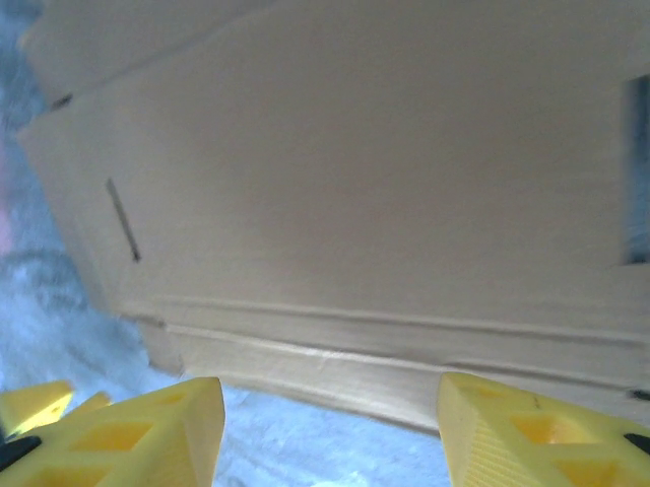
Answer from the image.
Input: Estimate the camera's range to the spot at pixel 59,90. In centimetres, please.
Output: 26.0 cm.
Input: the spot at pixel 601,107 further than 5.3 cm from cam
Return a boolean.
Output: True
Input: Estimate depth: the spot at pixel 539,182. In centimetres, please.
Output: 13.7 cm.
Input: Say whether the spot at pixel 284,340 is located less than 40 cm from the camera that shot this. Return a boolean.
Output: True
